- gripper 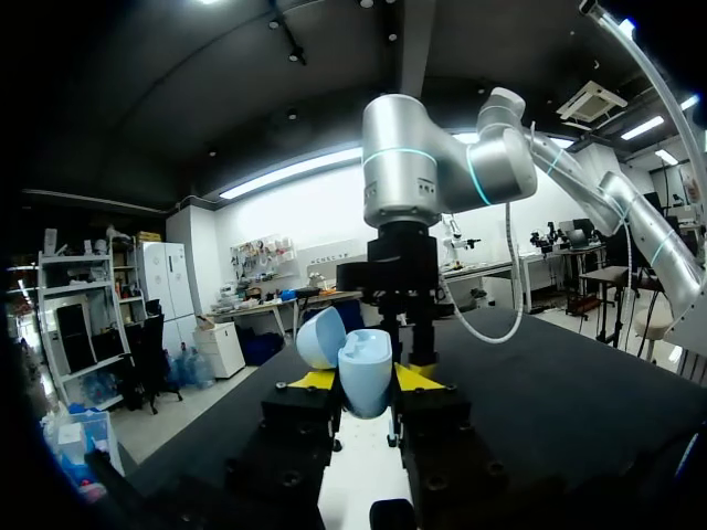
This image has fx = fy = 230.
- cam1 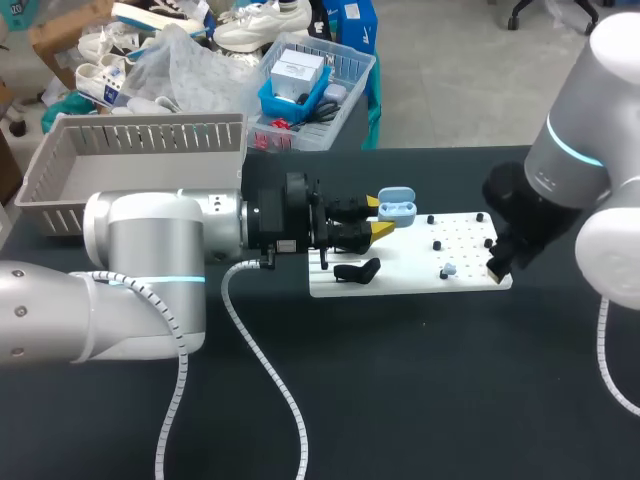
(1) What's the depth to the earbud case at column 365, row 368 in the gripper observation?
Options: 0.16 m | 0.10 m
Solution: 0.10 m
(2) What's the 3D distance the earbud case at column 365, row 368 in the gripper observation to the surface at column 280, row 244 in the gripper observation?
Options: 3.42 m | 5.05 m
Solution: 3.42 m
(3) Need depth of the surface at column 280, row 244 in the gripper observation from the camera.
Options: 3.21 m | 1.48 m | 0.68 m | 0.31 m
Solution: 3.21 m
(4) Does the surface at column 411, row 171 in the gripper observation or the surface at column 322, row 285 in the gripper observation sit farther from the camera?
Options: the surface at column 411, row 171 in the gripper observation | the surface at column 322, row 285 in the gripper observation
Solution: the surface at column 322, row 285 in the gripper observation
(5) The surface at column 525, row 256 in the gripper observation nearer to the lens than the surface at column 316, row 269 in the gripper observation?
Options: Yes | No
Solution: Yes
